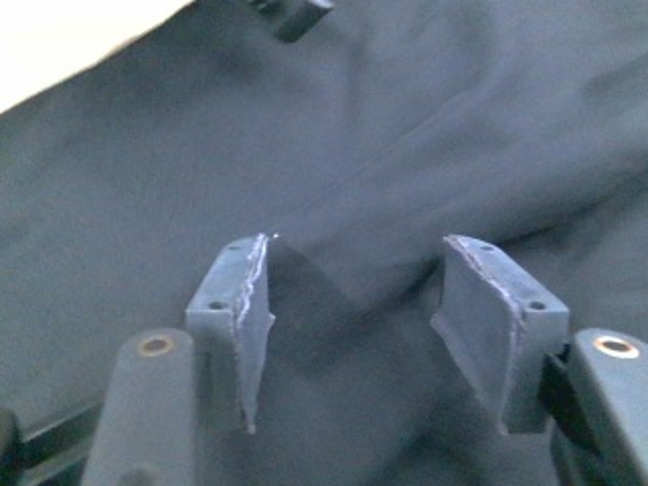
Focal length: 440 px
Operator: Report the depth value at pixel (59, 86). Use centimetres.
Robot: about 19.1 cm
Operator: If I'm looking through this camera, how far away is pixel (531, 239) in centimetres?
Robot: about 16.1 cm
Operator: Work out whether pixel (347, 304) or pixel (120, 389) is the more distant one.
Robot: pixel (347, 304)
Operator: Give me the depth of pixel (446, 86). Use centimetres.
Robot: about 18.4 cm
